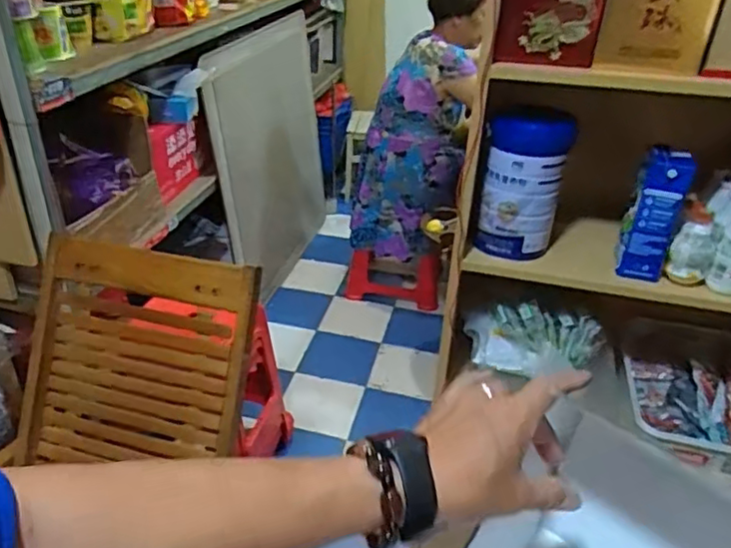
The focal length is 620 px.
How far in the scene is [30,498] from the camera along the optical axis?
0.299 meters

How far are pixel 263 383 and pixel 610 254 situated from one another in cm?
91.9

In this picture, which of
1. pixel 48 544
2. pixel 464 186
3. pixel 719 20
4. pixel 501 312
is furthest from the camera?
pixel 501 312

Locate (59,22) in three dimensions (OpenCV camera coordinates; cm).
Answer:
(-62.9, -51.7, 122.0)

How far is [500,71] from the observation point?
2.881 ft

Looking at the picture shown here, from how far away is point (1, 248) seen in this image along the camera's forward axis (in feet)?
4.150

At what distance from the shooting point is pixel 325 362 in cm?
213.5

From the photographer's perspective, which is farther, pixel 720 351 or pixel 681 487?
pixel 720 351

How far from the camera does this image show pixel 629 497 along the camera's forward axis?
1.523 ft

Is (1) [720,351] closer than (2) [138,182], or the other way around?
(1) [720,351]

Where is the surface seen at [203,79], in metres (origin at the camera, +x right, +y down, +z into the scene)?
(-0.476, -0.569, 1.771)

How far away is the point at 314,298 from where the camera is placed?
244.9cm

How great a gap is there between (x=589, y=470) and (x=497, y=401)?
0.116m

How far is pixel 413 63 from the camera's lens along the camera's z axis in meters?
1.999

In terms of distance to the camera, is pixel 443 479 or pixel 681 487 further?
pixel 681 487

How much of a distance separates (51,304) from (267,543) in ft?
3.293

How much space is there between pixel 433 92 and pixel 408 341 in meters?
0.889

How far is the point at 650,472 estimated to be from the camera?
0.452 meters

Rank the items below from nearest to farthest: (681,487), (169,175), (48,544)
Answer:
(48,544), (681,487), (169,175)

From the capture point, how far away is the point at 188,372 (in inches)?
43.96

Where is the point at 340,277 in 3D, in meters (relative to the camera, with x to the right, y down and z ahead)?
(-0.108, 0.016, 2.507)

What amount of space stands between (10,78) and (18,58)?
0.039 m

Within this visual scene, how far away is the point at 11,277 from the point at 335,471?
1.233m
